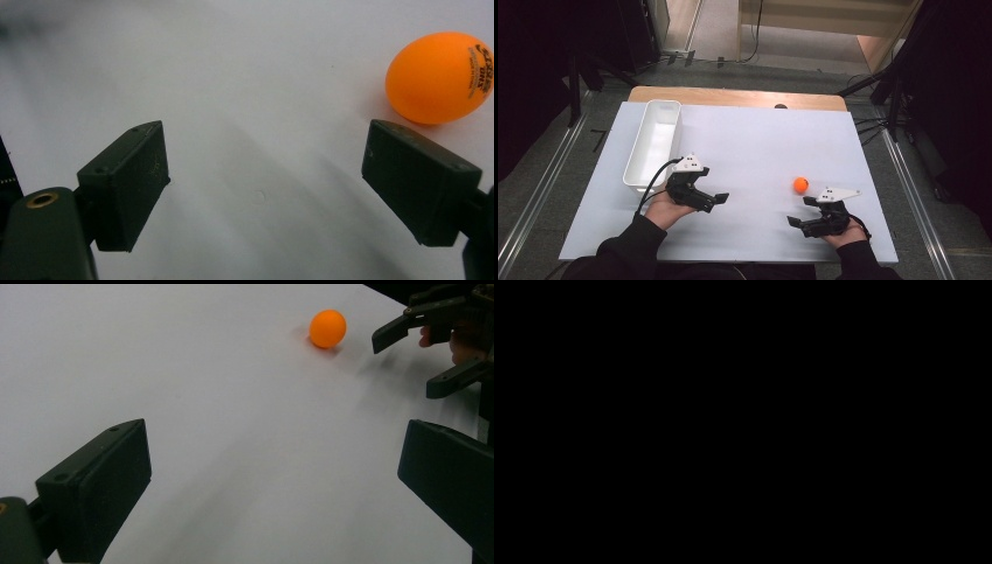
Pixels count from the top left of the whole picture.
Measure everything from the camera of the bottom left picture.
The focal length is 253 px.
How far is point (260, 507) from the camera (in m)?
0.170
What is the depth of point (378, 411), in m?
0.252
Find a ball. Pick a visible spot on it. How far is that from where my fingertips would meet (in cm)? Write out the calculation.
Where the fingertips would meet: at (269, 438), depth ≈ 11.2 cm
Ball: at (327, 327), depth ≈ 26.8 cm
Forward = object depth − fingertip depth = 26.8 − 11.2 = 15.6 cm
Right of the fingertips ≈ 7.7 cm
Down from the fingertips ≈ -10.9 cm
Distance = √(forward² + right² + down²) = √(15.6² + 7.7² + (-10.9)²) = 20.5 cm
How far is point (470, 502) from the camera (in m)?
0.069
